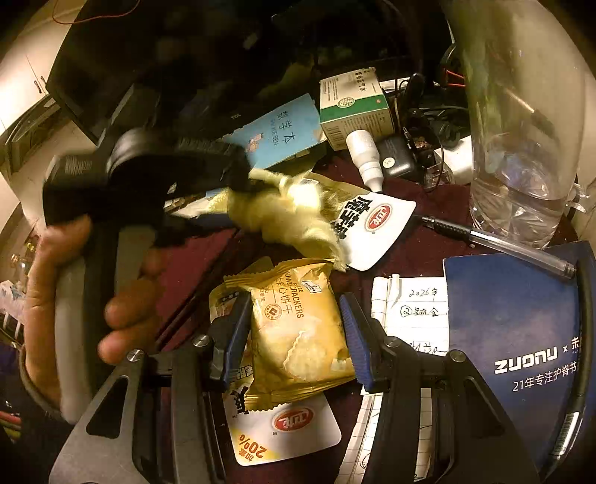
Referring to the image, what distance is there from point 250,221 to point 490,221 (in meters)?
0.176

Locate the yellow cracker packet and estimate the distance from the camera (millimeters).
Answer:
[298, 327], 107 millimeters

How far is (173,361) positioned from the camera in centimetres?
6.2

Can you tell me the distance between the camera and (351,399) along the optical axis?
0.099 m

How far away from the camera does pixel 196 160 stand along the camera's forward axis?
111 millimetres

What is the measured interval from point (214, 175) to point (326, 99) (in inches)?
6.45

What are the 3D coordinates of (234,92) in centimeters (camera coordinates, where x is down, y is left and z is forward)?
(-23.9, 9.8, 29.6)

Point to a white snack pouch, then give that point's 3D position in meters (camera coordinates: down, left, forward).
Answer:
(287, 427), at (0.105, 0.005, 0.099)

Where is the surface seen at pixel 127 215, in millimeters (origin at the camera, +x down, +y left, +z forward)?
(-15, 88, 95)

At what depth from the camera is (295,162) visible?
0.818 feet

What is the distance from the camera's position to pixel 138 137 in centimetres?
8.5

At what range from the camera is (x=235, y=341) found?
0.084 metres

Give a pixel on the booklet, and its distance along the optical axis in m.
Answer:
(283, 134), 0.263 m

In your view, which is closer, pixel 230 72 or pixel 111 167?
pixel 111 167

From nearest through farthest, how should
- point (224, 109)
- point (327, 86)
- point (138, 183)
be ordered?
point (138, 183) < point (327, 86) < point (224, 109)

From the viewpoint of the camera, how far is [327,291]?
121 mm

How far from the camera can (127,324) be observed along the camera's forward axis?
0.088m

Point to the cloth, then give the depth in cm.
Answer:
(283, 215), 15.7 cm

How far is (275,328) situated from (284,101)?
32.6cm

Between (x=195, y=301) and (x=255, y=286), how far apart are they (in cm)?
11.1

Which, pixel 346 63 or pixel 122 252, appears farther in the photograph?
pixel 346 63
